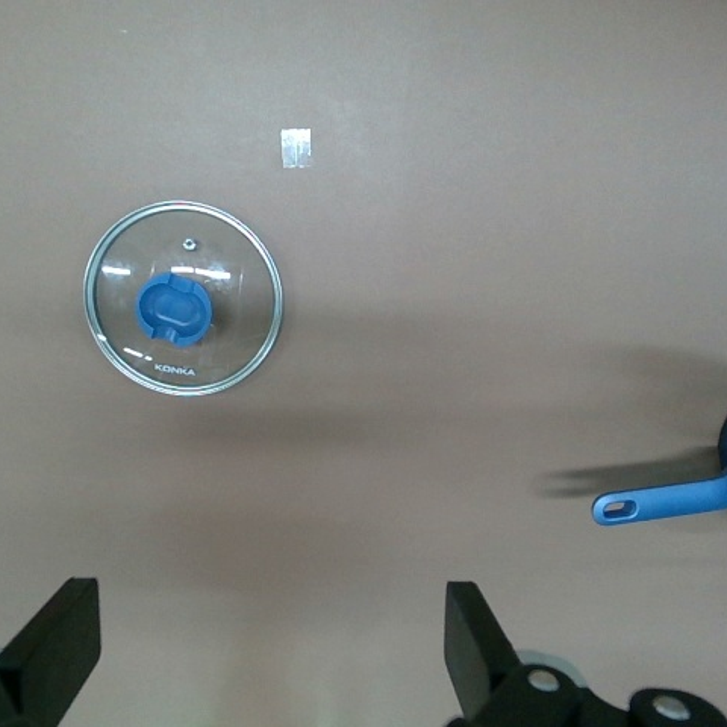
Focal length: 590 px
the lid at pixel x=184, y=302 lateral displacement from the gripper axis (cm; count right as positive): -9.2
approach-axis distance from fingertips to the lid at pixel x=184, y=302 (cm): 31.2
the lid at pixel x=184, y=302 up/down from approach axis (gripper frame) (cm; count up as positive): 8.9
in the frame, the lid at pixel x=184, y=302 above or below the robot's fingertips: above
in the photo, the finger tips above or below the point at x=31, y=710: above
